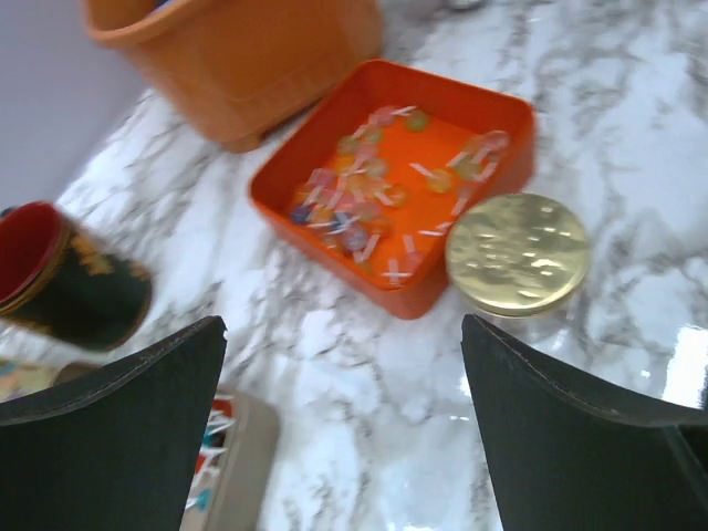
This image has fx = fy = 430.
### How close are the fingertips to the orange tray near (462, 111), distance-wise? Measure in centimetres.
30.2cm

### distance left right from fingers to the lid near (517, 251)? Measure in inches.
Right by 4.1in

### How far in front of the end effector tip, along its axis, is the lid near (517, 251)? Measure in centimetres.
9.6cm

